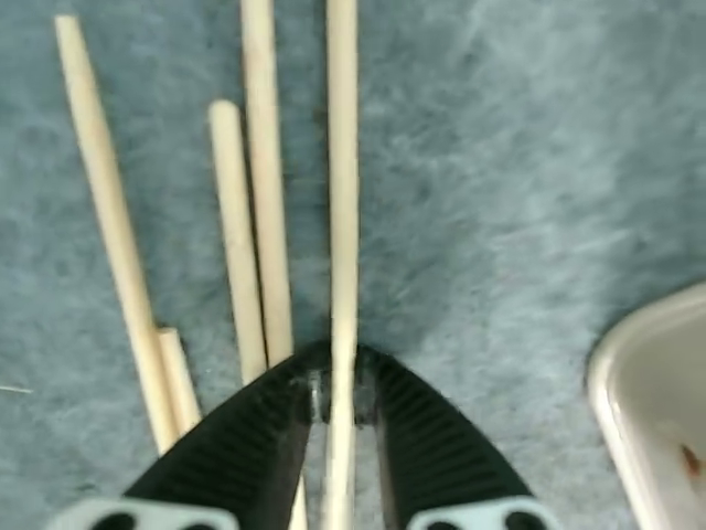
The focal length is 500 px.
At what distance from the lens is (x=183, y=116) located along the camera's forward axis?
0.098 metres

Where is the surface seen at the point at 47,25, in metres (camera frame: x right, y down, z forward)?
(-0.059, -0.045, 0.092)

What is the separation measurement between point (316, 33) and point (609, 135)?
62 millimetres

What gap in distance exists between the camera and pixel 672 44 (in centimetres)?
9.6

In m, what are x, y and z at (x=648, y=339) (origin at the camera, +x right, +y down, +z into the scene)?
(0.064, 0.017, 0.113)

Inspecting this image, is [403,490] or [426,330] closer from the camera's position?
[403,490]

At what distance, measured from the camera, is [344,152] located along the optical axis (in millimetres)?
98

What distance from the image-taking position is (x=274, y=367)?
109mm

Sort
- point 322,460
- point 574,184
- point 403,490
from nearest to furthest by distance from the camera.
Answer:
1. point 403,490
2. point 574,184
3. point 322,460

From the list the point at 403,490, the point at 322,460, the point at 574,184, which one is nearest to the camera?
the point at 403,490

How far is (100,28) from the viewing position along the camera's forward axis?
0.304ft

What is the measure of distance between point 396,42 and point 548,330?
70mm

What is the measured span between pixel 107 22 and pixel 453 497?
10.4 centimetres

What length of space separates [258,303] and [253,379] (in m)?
0.018

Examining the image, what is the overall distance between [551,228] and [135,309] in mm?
91

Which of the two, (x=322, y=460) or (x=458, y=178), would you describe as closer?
(x=458, y=178)

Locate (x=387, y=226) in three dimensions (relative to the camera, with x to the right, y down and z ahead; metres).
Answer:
(0.004, -0.008, 0.105)

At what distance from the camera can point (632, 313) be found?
113mm

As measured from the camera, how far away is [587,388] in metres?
0.118

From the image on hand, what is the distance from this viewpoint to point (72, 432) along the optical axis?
0.118m

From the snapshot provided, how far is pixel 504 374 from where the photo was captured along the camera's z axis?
0.381 ft

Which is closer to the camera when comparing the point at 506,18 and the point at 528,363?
the point at 506,18

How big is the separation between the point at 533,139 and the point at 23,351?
119 millimetres
